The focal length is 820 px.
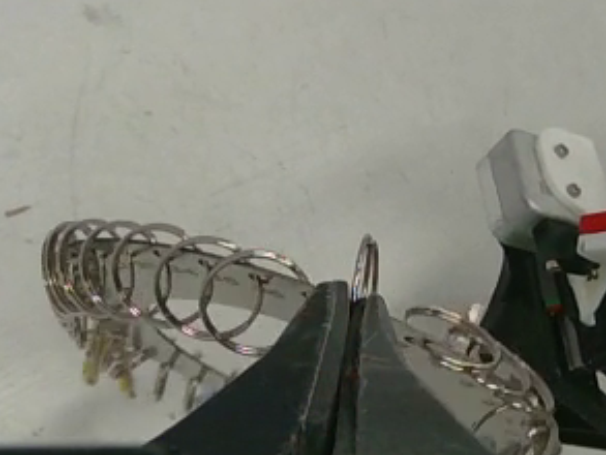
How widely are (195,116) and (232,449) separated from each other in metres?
0.409

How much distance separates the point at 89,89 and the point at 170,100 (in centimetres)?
4.4

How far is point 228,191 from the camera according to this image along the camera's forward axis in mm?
464

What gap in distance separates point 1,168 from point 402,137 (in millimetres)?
238

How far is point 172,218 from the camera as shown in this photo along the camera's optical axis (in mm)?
447

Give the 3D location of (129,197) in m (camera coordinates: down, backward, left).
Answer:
(-0.016, -0.443, 0.092)

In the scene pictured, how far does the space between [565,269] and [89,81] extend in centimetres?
28.3

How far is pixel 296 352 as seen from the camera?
0.110m

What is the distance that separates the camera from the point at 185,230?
447 millimetres

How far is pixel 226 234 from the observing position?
17.86 inches

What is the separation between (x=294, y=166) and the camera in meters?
0.485

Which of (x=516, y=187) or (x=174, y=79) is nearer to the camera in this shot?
(x=516, y=187)

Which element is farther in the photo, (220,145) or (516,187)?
(220,145)

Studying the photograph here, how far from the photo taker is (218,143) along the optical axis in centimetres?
47.3

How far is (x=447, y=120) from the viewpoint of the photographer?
0.538 m

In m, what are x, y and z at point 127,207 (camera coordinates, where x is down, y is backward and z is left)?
(-0.011, -0.440, 0.092)

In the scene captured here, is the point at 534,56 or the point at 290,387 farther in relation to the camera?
the point at 534,56

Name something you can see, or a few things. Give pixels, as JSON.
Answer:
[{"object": "keyring", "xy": [185, 288]}]
